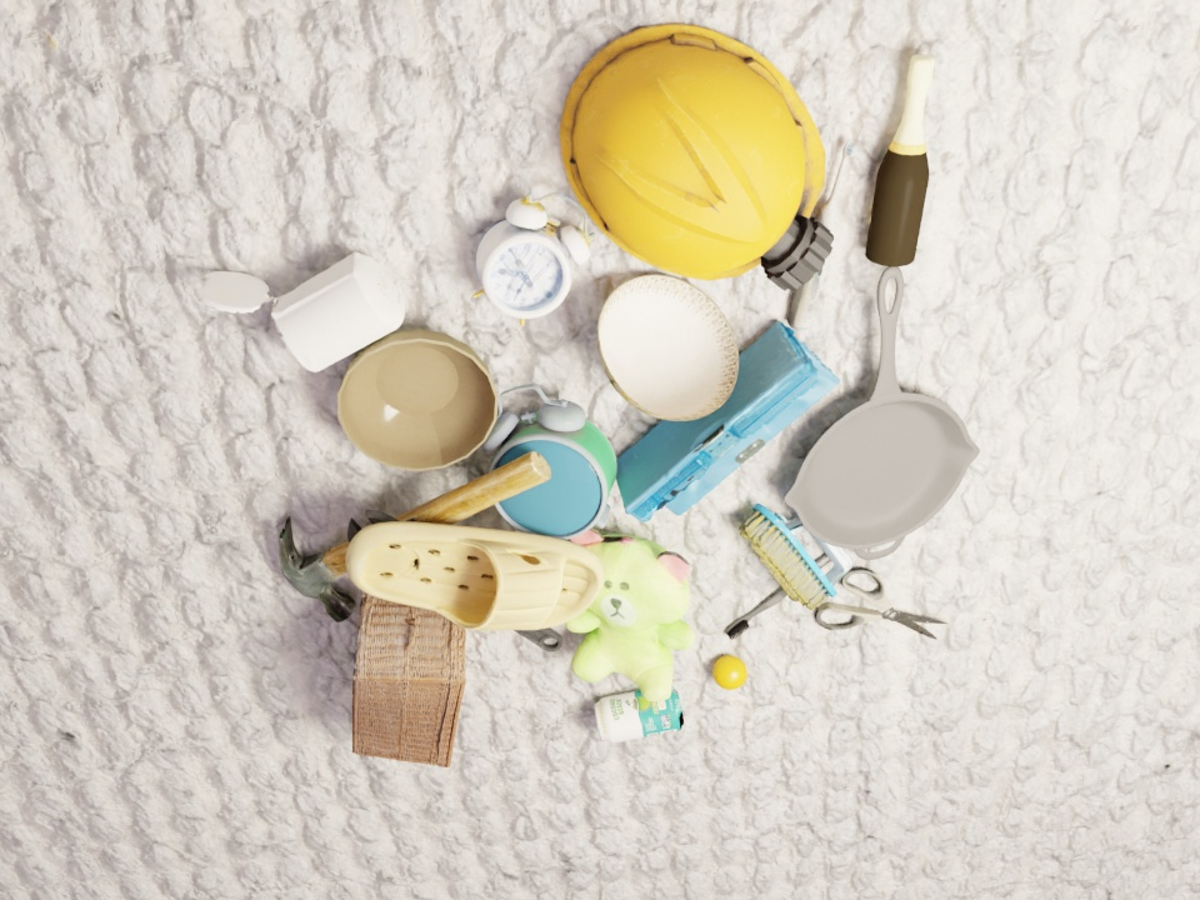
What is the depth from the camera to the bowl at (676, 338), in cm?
108.5
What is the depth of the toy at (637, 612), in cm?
125.0
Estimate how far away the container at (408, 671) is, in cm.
123.9
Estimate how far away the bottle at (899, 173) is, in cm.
102.5
